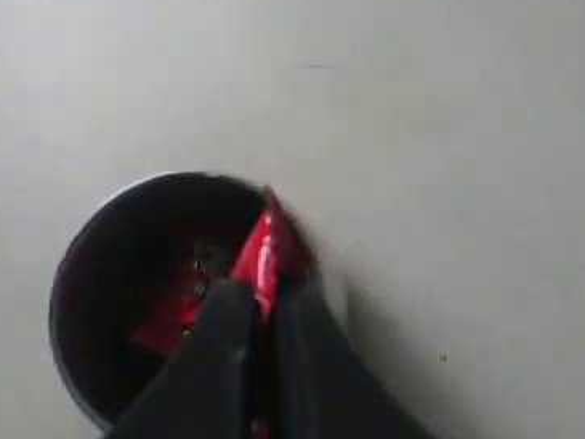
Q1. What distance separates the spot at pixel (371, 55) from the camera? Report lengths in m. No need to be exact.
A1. 0.28 m

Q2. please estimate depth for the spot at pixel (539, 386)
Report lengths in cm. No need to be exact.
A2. 25 cm

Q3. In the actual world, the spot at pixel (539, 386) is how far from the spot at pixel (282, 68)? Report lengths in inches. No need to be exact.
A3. 5 in

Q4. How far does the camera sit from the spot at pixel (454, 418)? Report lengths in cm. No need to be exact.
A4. 25 cm

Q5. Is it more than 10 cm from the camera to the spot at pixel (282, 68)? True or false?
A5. true

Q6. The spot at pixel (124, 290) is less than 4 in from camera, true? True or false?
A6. false

